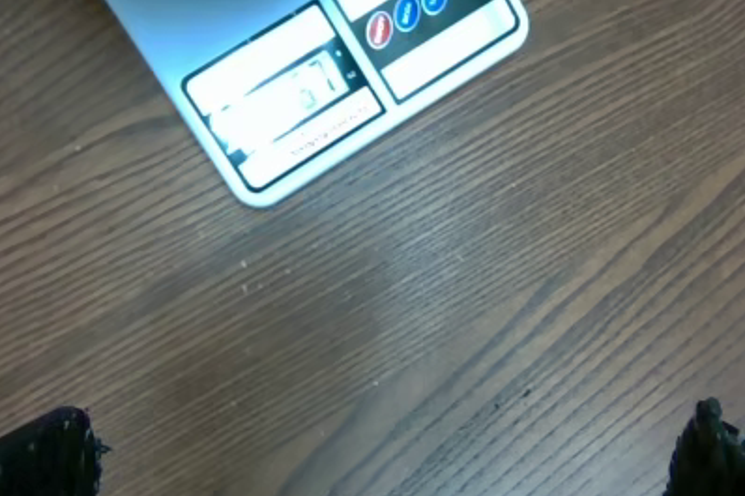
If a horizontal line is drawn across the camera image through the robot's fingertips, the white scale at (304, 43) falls above it.
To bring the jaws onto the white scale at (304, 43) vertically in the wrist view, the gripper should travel 3 centimetres up.
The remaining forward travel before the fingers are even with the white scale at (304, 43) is 19 centimetres.
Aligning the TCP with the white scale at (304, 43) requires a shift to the left.
